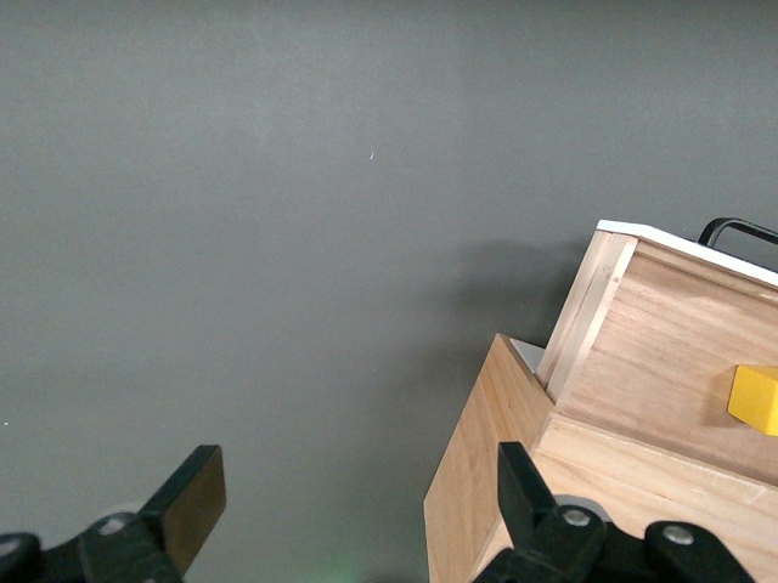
Prompt: So how far away from us is the cube-shaped block at x=755, y=388 in this picture?
Response: Approximately 42.3 centimetres.

Prompt: In the left-right direction, how far is the cube-shaped block at x=755, y=388 from the fingers?
Response: It's 33.9 centimetres to the right.

